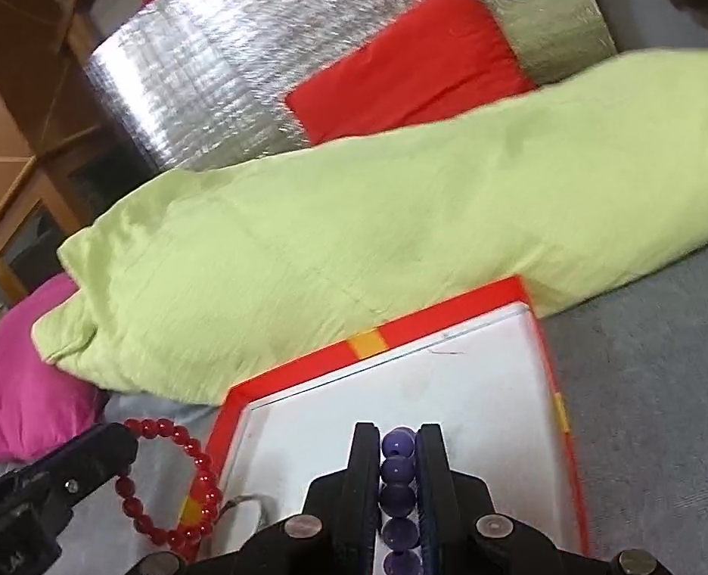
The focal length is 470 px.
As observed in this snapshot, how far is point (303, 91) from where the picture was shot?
0.840 metres

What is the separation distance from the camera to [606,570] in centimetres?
6.4

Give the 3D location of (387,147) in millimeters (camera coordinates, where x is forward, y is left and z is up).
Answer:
(388, -28, 121)

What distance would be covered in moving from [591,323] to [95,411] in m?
0.594

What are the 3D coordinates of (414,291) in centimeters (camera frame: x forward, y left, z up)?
(33.5, -4.4, -0.3)

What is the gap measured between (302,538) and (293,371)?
304 mm

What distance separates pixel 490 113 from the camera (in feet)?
1.268

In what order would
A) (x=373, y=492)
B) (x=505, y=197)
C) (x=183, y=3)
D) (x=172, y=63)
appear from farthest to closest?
1. (x=172, y=63)
2. (x=183, y=3)
3. (x=505, y=197)
4. (x=373, y=492)

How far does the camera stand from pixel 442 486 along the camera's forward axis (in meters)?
0.090

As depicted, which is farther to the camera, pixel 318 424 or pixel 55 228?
pixel 55 228

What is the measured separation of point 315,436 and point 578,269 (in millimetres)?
218

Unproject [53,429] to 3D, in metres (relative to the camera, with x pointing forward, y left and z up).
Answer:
(0.499, 0.401, -0.178)

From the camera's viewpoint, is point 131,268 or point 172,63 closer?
point 131,268

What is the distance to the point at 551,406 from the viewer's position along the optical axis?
232 mm

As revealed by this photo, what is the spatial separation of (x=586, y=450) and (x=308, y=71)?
2.774 feet

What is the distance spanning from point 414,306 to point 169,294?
22.2 centimetres

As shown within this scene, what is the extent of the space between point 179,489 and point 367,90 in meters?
0.694

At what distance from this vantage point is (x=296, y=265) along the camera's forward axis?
1.178 ft

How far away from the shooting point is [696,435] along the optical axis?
170 mm

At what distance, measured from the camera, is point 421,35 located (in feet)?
2.362

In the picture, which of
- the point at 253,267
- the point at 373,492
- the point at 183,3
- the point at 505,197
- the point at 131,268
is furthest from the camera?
the point at 183,3

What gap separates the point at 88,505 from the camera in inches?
17.99

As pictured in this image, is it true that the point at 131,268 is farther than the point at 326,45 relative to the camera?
No
